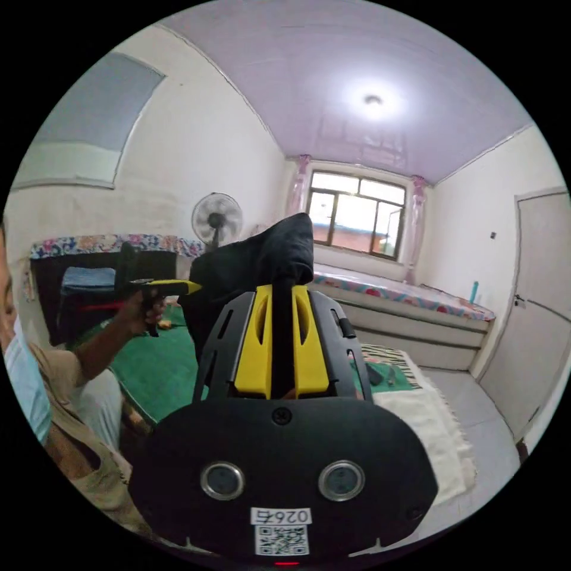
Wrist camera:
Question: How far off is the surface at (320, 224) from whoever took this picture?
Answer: ~3169 mm

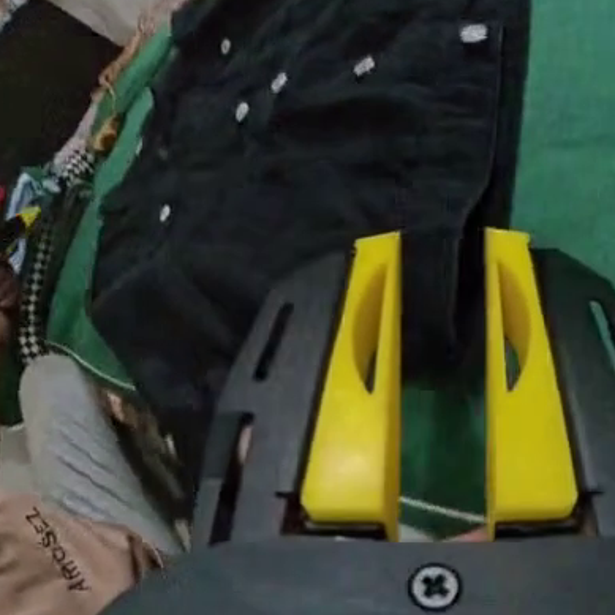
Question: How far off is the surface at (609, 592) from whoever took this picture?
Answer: ~39 mm

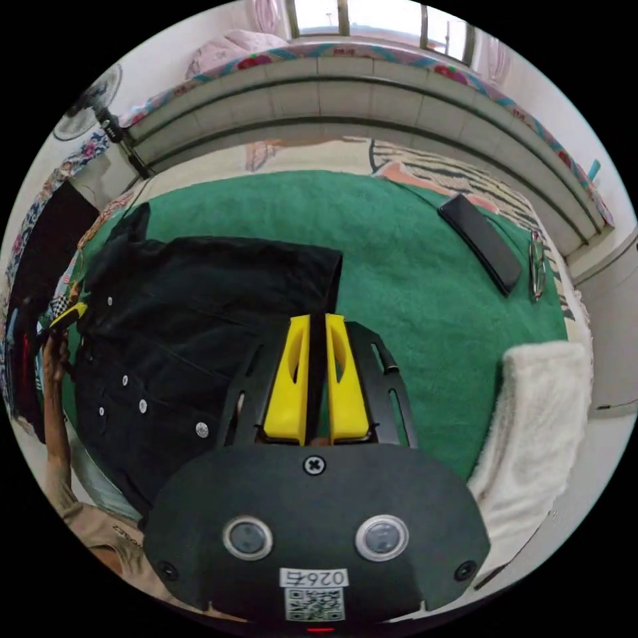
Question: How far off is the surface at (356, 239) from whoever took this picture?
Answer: ~203 mm

